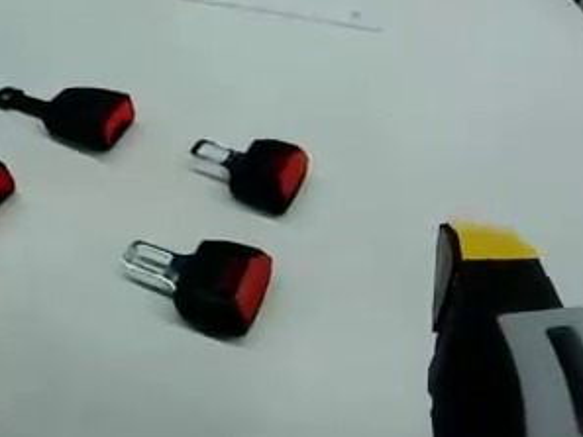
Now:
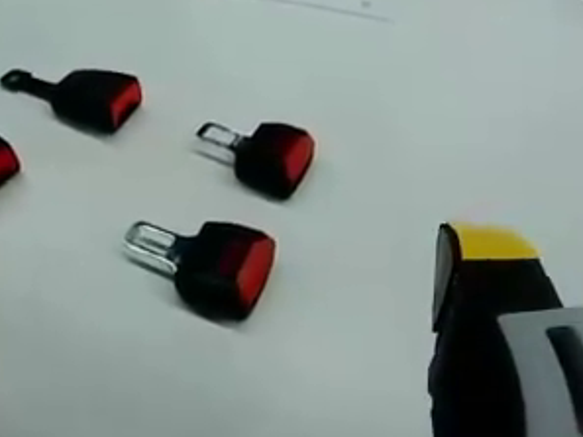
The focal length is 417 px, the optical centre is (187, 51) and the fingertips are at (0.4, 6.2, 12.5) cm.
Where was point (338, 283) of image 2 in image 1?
[334, 296]
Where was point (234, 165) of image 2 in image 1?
[229, 182]
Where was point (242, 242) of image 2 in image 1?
[239, 259]
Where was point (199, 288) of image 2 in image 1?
[197, 305]
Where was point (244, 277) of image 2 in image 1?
[242, 293]
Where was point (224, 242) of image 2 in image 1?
[222, 259]
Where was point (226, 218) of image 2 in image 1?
[223, 236]
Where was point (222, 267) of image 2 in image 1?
[220, 284]
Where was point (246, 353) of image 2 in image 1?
[244, 368]
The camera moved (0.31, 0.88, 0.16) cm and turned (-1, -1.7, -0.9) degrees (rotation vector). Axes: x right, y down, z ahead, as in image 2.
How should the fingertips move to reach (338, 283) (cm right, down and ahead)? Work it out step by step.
Match in image 1: (334, 296)
Lens distortion: too large to triangulate
Depth ≈ 21.5 cm
Right of the camera ≈ 9.3 cm
Down from the camera ≈ 14.3 cm
From the fingertips = (right, down, depth) - fingertips = (9.3, 14.3, 21.5) - (0.4, 6.2, 12.5) = (8.9, 8.1, 9.0) cm
Between the fingers? no
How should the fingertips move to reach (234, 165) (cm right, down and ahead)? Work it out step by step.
Match in image 1: (229, 182)
Lens distortion: too large to triangulate
Depth ≈ 29.4 cm
Right of the camera ≈ 3.4 cm
Down from the camera ≈ 8.3 cm
From the fingertips = (right, down, depth) - fingertips = (3.4, 8.3, 29.4) - (0.4, 6.2, 12.5) = (3.0, 2.1, 16.9) cm
Between the fingers? no
